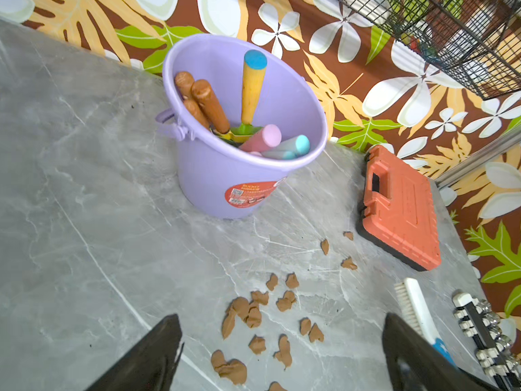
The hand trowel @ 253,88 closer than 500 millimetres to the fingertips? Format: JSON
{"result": true}
